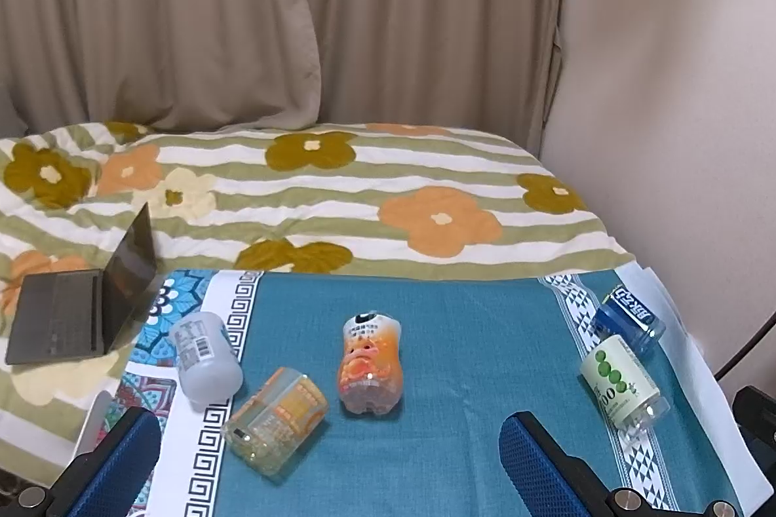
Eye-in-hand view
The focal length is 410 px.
Operator: If a push sent the half-open laptop at (86, 308) sliding away from the orange-labelled bottle at (371, 367), which direction would it head from the camera's viewpoint, left or right?
(1) right
(2) left
Robot: 2
Operator: Switching this landscape shot to portrait by rotating it 90 degrees to the left, is the orange-labelled bottle at (371, 367) below or above the half-open laptop at (86, 308)?
(1) below
(2) above
Robot: 2
Operator: If a crop mistakenly cut the white barcode-labelled container at (206, 358) out of the photo, which half was kept, right or left?
(1) right
(2) left
Robot: 1
Operator: If pixel size alone were used to judge real size, would that method underestimate or overestimate the half-open laptop at (86, 308) relative to the orange-labelled bottle at (371, 367)?
(1) overestimate
(2) underestimate
Robot: 2
